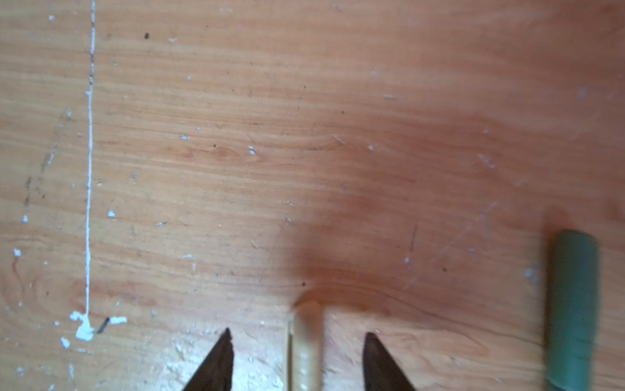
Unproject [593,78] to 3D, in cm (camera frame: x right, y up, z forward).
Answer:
(12.2, 4.7, 12.3)

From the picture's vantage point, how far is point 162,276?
13.5 centimetres

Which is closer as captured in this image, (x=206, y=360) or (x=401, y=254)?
(x=206, y=360)

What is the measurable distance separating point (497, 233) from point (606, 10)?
3.99 inches

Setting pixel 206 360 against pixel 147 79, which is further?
pixel 147 79

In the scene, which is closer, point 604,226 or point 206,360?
point 206,360

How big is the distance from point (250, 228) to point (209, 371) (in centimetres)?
6.7

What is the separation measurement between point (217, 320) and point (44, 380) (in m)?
0.107

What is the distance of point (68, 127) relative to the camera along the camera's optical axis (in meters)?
0.143

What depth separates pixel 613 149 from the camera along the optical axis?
12.1cm

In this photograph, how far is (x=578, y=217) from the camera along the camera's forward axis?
12.1 centimetres

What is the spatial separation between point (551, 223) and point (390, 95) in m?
0.088

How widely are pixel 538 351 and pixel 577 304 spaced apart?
1.04 inches

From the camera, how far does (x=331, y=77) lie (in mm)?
132

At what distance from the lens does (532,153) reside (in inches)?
4.86

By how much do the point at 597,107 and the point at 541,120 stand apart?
22 millimetres

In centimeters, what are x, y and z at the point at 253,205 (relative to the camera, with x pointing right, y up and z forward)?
(-3.0, -0.4, 13.3)

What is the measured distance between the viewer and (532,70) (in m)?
0.125

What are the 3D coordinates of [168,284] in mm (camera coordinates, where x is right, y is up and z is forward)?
(-75, -43, 135)

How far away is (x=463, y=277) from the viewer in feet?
0.407

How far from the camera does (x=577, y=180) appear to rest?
0.122 m
